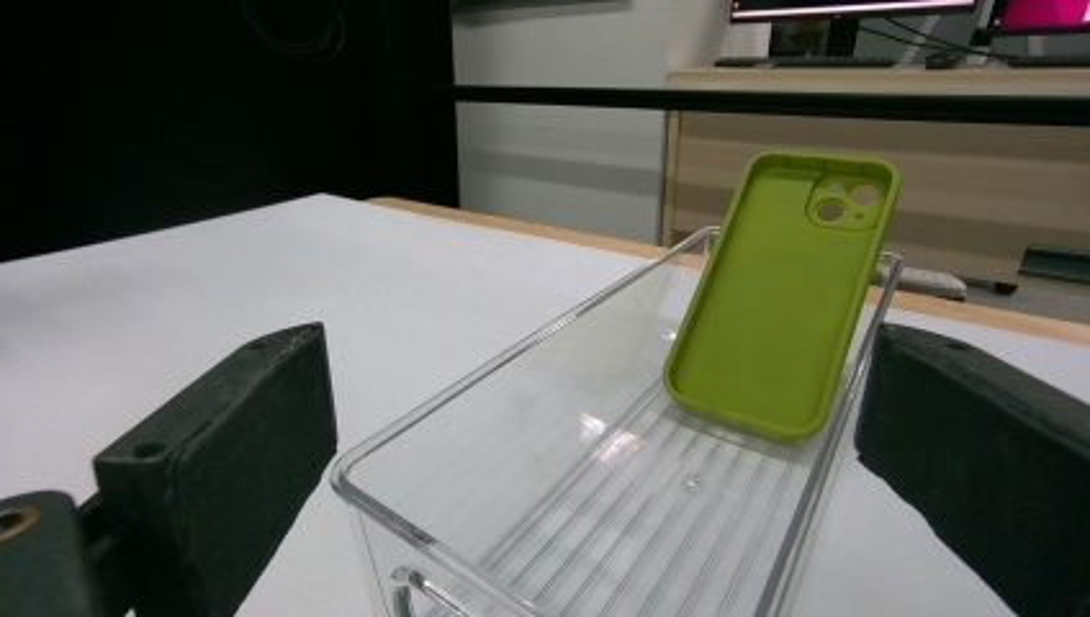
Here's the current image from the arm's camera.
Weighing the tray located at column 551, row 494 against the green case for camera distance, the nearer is the tray.
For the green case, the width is 7.4 centimeters.
